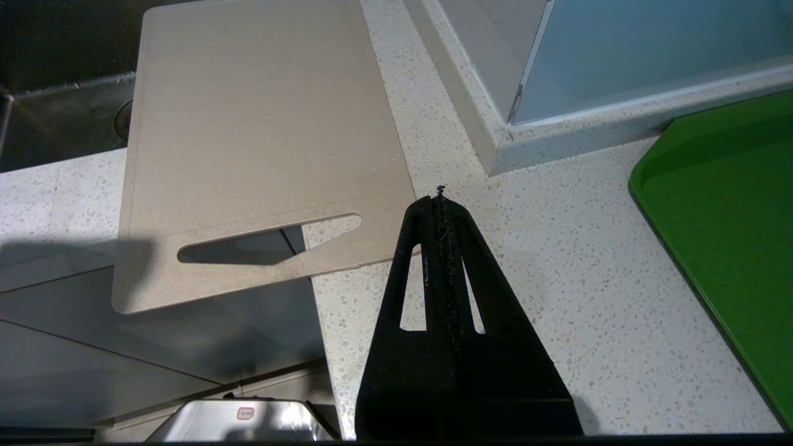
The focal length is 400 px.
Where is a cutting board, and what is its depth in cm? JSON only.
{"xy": [265, 150], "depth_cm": 35.7}
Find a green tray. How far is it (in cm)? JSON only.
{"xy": [711, 177], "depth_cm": 33.1}
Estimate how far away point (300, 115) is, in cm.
37.6
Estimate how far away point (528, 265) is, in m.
0.30
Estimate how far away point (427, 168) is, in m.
0.35
